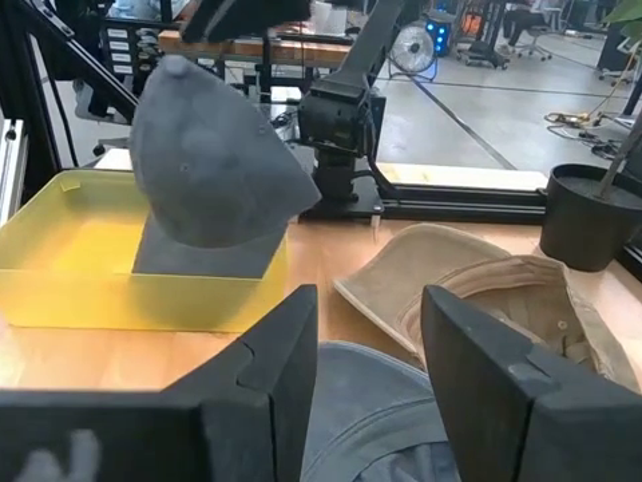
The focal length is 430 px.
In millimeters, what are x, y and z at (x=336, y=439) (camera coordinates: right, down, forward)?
(11, 140, 305)

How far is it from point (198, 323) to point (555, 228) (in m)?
0.43

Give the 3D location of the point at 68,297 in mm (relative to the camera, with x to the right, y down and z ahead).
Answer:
(-209, 47, 359)

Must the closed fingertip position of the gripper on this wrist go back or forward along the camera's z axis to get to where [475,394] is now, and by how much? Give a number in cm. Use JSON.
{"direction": "back", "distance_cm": 3.5}

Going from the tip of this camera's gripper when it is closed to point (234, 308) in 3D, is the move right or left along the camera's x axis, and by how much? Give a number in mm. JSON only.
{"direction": "left", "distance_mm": 86}

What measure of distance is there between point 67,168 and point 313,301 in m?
0.57

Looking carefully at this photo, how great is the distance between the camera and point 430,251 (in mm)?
457

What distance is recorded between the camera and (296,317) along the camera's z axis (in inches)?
3.33

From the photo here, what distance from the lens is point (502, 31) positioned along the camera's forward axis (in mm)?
4882

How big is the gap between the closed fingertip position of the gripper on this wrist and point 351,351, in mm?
241

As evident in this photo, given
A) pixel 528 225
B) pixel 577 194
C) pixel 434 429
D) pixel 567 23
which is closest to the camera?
pixel 434 429

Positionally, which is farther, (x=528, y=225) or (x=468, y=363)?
(x=528, y=225)

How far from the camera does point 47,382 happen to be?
0.34 meters

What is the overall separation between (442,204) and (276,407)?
58.0 centimetres

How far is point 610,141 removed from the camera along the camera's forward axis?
346.9 centimetres

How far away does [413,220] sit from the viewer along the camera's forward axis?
1.955 feet

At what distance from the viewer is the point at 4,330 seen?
37.6 cm

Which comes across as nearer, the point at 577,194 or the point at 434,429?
the point at 434,429

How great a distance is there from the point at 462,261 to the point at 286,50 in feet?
4.25

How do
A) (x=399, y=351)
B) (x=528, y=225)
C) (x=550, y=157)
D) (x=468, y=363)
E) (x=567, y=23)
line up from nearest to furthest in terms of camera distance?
(x=468, y=363), (x=399, y=351), (x=528, y=225), (x=550, y=157), (x=567, y=23)

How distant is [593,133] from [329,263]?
3.93 meters

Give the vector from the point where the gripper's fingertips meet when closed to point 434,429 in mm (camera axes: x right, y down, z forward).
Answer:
(67, 113, 191)

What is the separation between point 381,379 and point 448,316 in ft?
0.82

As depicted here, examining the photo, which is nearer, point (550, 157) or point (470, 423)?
point (470, 423)

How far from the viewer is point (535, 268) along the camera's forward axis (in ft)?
1.30

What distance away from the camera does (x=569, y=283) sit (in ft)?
1.21

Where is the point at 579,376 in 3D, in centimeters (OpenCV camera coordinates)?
(3.8, 2.0, 6.3)
